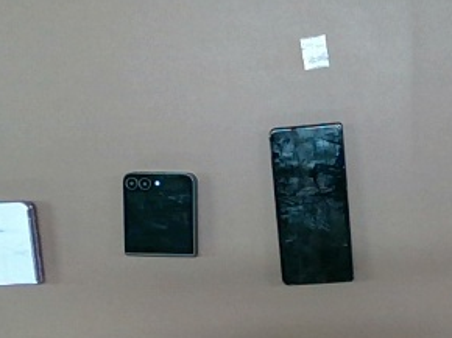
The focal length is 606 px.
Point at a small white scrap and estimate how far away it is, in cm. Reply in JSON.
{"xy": [317, 53], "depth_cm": 57.6}
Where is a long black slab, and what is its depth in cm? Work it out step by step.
Position in the image: (312, 204)
Edge pixels: (305, 125), (317, 282)
Span in the image = sqrt((317 - 305)**2 + (282 - 125)**2) = 157 px
Real span ~ 15.6 cm
Distance from the camera = focal length * real span / span in the image = 606 * 15.6 / 157 = 60.2 cm
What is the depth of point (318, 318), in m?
0.624
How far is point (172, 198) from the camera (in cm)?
59.9
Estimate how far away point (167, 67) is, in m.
0.586
